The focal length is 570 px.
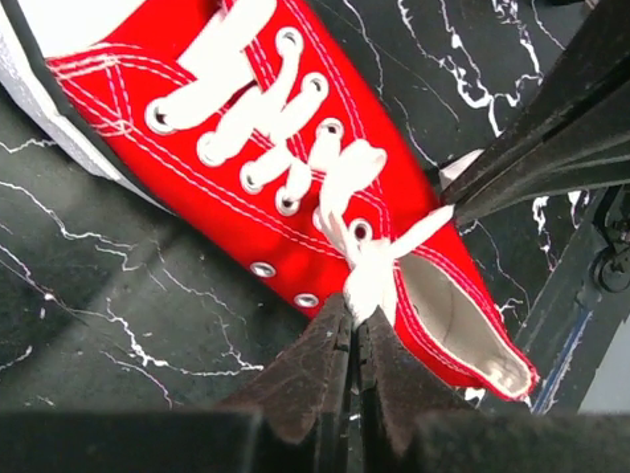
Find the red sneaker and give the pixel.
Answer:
(248,137)

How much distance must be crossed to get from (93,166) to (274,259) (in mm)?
59

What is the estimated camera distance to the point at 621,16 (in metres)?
0.151

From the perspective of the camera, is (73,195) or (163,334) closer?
(73,195)

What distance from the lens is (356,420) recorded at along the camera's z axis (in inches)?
11.02

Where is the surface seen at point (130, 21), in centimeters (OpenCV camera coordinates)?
(-4.6, -5.3, 14.6)

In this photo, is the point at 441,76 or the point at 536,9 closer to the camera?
the point at 441,76

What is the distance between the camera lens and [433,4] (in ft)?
0.881

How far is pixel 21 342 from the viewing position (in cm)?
18.4

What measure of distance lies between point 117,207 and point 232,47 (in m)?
0.068

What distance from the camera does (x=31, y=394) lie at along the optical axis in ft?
0.617

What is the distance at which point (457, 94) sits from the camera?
0.949 ft

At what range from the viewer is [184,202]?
6.62 inches

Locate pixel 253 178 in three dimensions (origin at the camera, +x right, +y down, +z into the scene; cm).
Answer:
(-1.8, -1.7, 17.3)

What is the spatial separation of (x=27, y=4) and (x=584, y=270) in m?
0.383

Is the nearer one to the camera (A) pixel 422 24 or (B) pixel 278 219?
(B) pixel 278 219

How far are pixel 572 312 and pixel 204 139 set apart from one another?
333 millimetres

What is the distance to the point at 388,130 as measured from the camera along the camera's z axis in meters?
0.199
